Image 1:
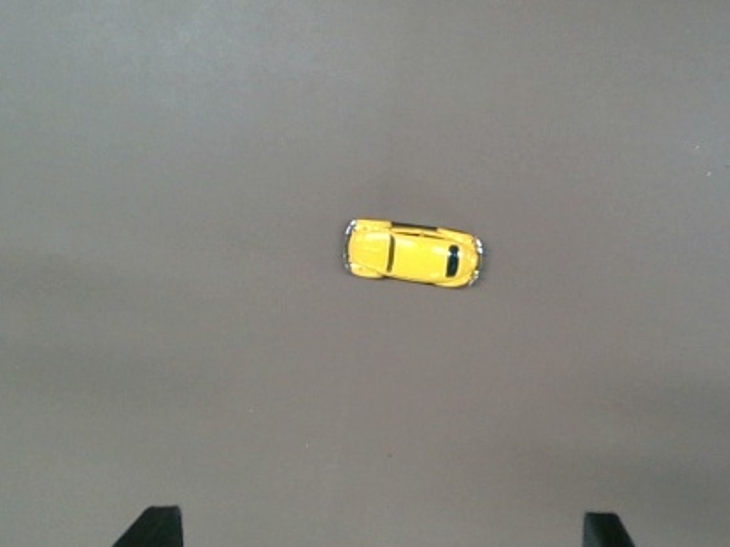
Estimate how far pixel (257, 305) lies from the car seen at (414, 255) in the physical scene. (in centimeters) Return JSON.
{"result_cm": 15.2}
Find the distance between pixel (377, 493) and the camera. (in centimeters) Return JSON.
{"result_cm": 60.9}
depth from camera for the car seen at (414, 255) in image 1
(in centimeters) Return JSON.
{"result_cm": 53.5}
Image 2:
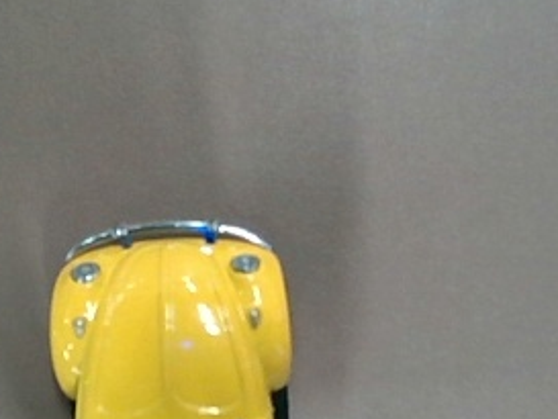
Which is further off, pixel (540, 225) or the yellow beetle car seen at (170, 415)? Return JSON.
{"result": "pixel (540, 225)"}
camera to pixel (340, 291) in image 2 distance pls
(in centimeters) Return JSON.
{"result_cm": 17.3}
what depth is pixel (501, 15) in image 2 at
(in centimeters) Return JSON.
{"result_cm": 17.3}
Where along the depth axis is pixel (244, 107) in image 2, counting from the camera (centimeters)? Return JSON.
{"result_cm": 17.0}
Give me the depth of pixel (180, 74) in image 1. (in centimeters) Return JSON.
{"result_cm": 58.3}
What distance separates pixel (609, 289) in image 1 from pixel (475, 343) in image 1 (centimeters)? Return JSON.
{"result_cm": 12.1}
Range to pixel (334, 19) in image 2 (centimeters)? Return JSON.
{"result_cm": 17.0}
